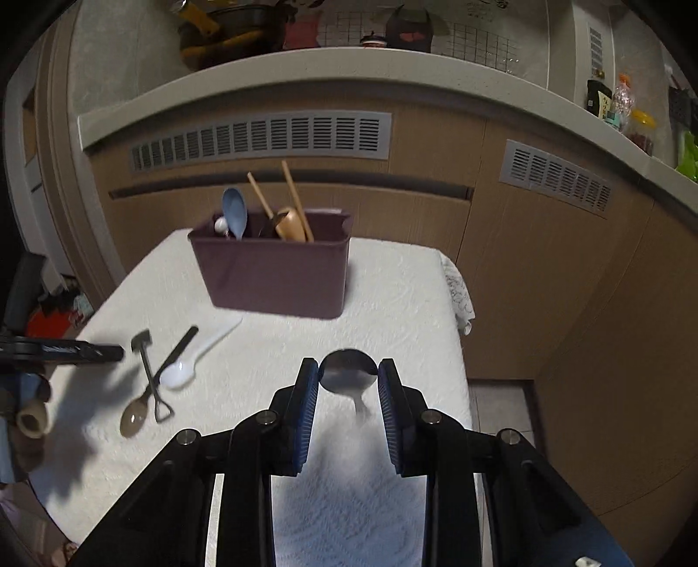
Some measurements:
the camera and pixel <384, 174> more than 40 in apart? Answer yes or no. no
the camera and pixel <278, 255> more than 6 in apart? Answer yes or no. yes
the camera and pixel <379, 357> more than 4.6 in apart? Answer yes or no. yes
